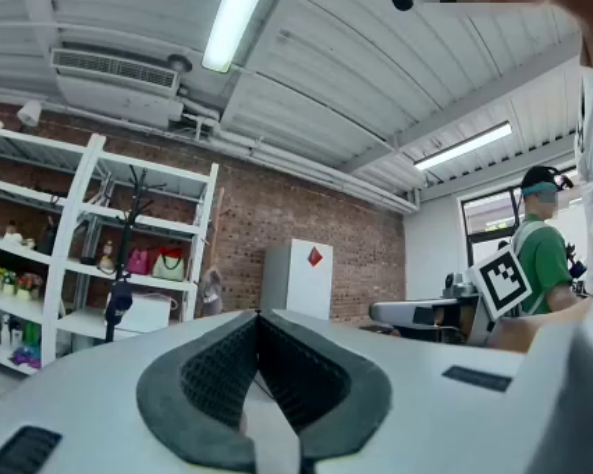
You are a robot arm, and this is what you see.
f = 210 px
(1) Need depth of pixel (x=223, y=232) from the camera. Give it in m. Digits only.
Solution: 2.26
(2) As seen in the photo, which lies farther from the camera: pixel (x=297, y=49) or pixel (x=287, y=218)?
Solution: pixel (x=287, y=218)
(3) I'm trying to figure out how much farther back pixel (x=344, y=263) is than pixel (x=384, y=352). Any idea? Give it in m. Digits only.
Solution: 3.17
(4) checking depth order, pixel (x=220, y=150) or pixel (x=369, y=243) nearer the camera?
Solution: pixel (x=220, y=150)
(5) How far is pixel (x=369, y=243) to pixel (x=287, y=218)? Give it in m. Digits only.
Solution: 1.68
